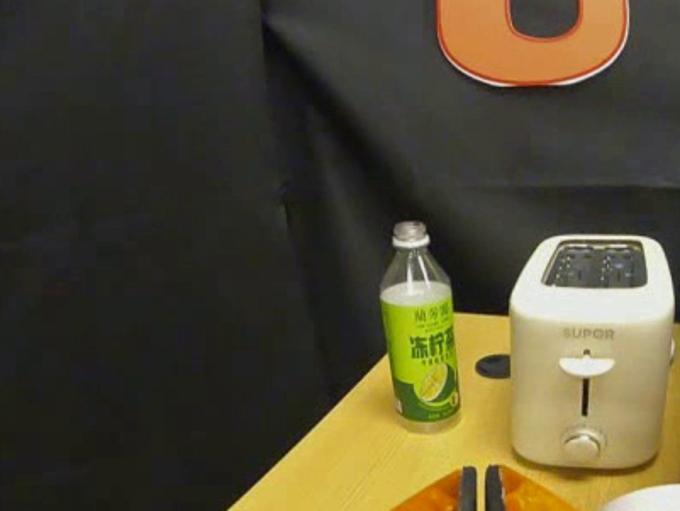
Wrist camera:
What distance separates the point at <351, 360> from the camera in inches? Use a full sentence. The point at <351, 360> has a depth from the camera of 33.2 in.
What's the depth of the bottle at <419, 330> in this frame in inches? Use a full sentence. Relative to the camera, the bottle at <419, 330> sits at a depth of 15.9 in.
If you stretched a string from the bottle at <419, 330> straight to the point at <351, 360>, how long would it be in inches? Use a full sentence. The straight-line distance between the bottle at <419, 330> and the point at <351, 360> is 18.0 in.
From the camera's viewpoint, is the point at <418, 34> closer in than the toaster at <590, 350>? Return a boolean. False
